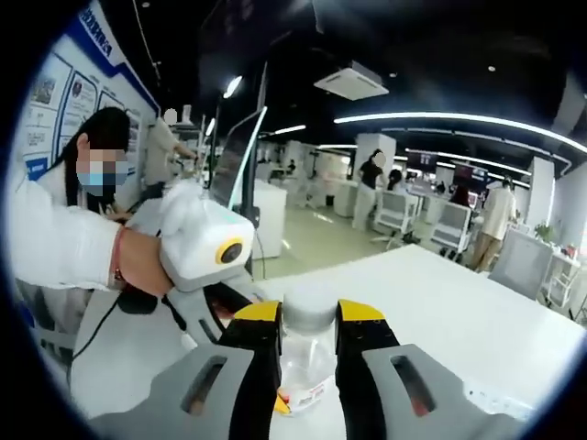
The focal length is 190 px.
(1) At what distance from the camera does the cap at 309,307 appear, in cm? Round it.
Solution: 10 cm
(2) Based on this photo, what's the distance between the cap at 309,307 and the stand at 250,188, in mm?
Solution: 452 mm
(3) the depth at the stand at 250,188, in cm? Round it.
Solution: 51 cm
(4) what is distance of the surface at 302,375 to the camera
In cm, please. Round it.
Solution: 21 cm
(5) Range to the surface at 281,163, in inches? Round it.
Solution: 204 in
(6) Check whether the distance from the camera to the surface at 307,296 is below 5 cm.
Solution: no
